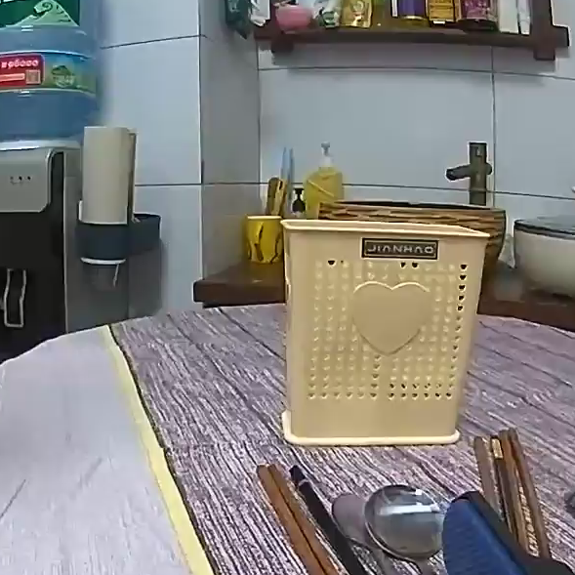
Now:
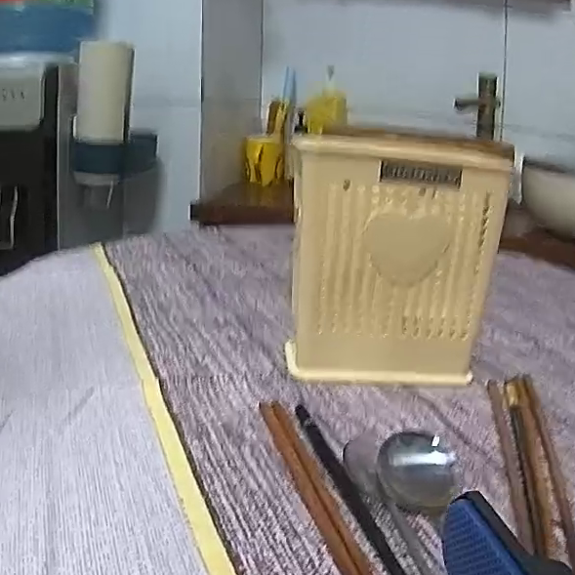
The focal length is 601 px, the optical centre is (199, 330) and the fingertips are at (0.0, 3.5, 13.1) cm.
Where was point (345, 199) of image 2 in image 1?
[330, 275]
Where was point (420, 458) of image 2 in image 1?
[404, 508]
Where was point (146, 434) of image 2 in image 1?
[152, 498]
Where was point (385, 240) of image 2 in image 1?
[369, 312]
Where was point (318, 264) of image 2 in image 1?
[309, 336]
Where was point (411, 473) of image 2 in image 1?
[396, 523]
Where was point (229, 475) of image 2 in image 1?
[228, 531]
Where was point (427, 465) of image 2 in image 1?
[411, 514]
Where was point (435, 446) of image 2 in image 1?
[419, 497]
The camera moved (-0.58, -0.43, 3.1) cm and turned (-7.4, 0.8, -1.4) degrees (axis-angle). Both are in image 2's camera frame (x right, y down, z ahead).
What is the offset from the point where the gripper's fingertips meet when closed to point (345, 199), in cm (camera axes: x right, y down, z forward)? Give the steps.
Same point in image 1: (330, 275)
Lens distortion: too large to triangulate
Estimated depth ≈ 34.7 cm
Right of the camera ≈ 8.8 cm
Down from the camera ≈ -7.8 cm
Offset = (right, down, depth) - fingertips = (8.8, -7.8, 34.7) - (0.0, 3.5, 13.1) = (8.8, -11.3, 21.6) cm
If I closed now, would that point be between the fingertips? no
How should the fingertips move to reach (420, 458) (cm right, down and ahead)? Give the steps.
Same point in image 1: (404, 508)
Lens distortion: noticeable, but triangulation still works here
With the camera's turn undone = (404, 508) rotated by (7.4, -0.8, 1.4) degrees = (385, 430)
Disparity in x = 385 - 420 = -35 px
Pixels from centre = 385 - 199 = 186 px
Depth = (focal length × move right - pixels from centre × move ahead) / disparity = (601 × (-0.58) - 186 × 3.1) / (-35) = (-348.58 - 576.6) / (-35) = -925.18 / (-35) = 26.4 cm
Right of the camera ≈ 10.4 cm
Down from the camera ≈ 6.0 cm
Offset = (right, down, depth) - fingertips = (10.4, 6.0, 26.4) - (0.0, 3.5, 13.1) = (10.4, 2.5, 13.3) cm
If I closed now, would that point be between the fingertips? no
